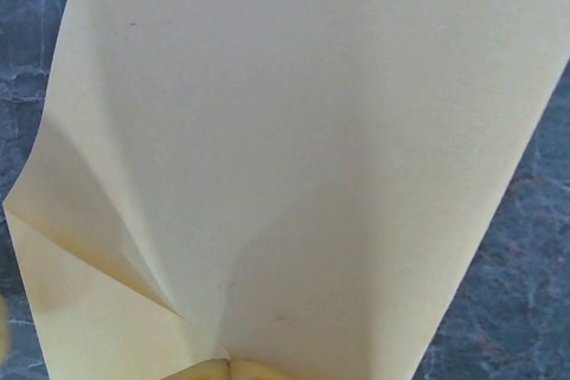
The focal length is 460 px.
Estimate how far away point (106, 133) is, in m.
0.105
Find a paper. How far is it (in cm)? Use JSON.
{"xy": [290, 118], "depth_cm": 8.9}
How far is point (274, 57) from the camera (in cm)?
9.0
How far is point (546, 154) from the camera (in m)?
0.074
